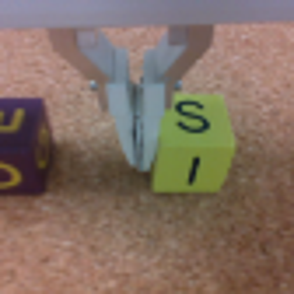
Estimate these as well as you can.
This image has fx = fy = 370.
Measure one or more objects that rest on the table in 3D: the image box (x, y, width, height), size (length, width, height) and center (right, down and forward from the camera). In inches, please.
1. yellow-green letter cube: [150, 94, 84, 98], [1.3, 1.2, 1.6], [0.7, 0.0, 6.9] in

